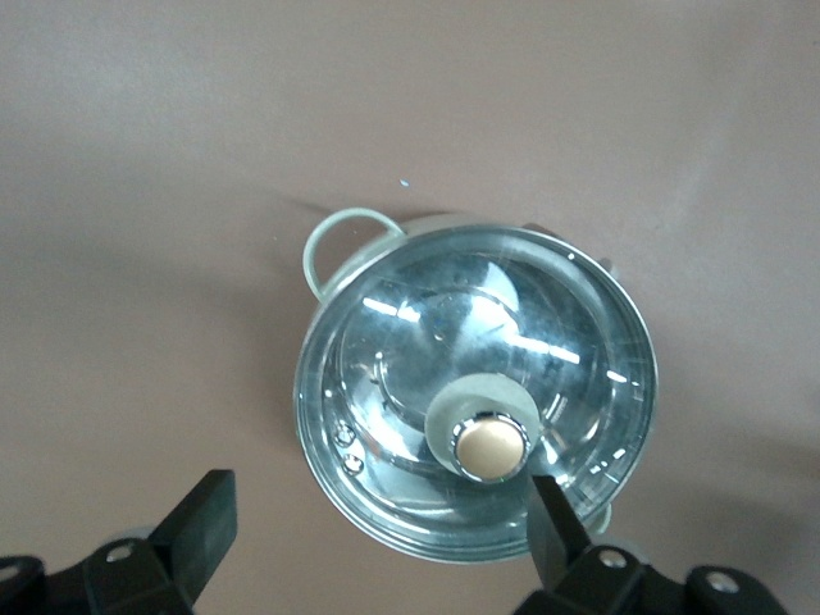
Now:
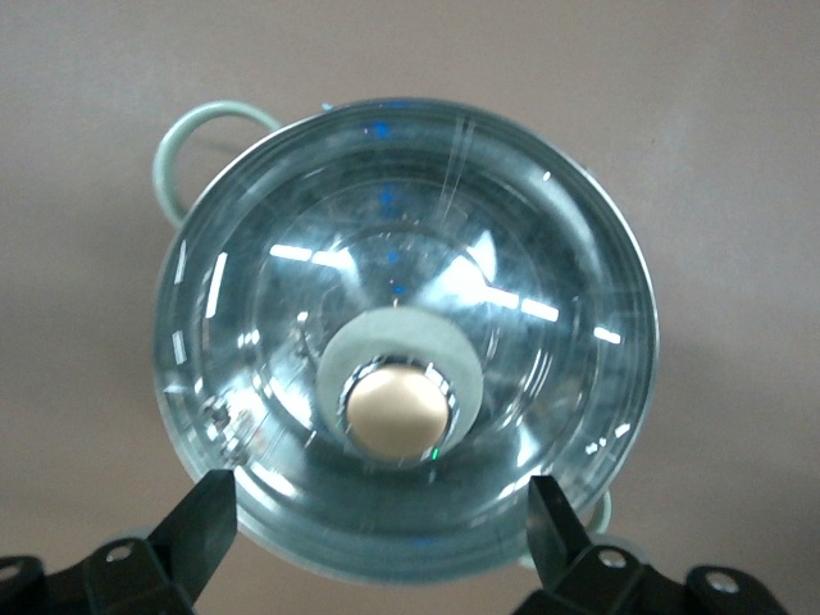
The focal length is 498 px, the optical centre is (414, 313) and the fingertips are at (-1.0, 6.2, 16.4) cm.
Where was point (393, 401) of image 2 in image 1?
[489, 443]
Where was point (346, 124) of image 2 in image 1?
[432, 239]
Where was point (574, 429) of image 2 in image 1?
[589, 455]
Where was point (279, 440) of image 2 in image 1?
[373, 453]
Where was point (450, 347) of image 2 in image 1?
[520, 402]
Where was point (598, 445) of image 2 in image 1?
[600, 466]
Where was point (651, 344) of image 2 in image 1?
[652, 385]
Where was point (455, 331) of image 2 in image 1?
[522, 390]
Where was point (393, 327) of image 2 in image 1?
[482, 388]
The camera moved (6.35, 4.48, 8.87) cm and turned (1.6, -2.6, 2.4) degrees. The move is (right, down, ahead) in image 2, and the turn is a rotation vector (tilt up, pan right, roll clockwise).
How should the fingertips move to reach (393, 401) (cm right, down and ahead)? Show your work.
In image 1: (489, 443)
Lens distortion: small
With the camera's turn undone = (489, 443) rotated by (-1.6, 2.6, -2.4) degrees = (519, 455)
Parallax in x = 519 - 393 = 126 px
Pixels from centre = 519 - 414 = 105 px
Depth = (focal length * move right - pixels from centre * move ahead) / parallax = (498 * 6.35 - 105 * 8.87) / 126 = (3162.3 - 931.35) / 126 = 2230.95 / 126 = 17.7 cm
Right of the camera = (x - centre x) * depth / focal length = (393 - 414) * 17.7 / 498 = -0.7 cm
Down from the camera = (y - centre y) * depth / focal length = (401 - 313) * 17.7 / 498 = 3.1 cm
Offset = (right, down, depth) - fingertips = (-0.7, 3.1, 17.7) - (-1.0, 6.2, 16.4) = (0.3, -3.1, 1.3) cm
Between the fingers? no
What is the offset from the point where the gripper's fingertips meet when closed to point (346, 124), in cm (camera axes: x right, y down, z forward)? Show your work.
In image 1: (432, 239)
Lens distortion: small
With the camera's turn undone = (432, 239) rotated by (-1.6, 2.6, -2.4) degrees = (452, 252)
Parallax in y = 252 - 124 = 128 px
Pixels from centre = 252 - 313 = -61 px
Depth = (focal length * move down - pixels from centre * move ahead) / parallax = (498 * 4.48 - (-61) * 8.87) / 128 = (2231.04 - (-541.07)) / 128 = 2772.11 / 128 = 21.7 cm
Right of the camera = (x - centre x) * depth / focal length = (346 - 414) * 21.7 / 498 = -3.0 cm
Down from the camera = (y - centre y) * depth / focal length = (124 - 313) * 21.7 / 498 = -8.2 cm
Offset = (right, down, depth) - fingertips = (-3.0, -8.2, 21.7) - (-1.0, 6.2, 16.4) = (-2.0, -14.4, 5.3) cm
Between the fingers? no
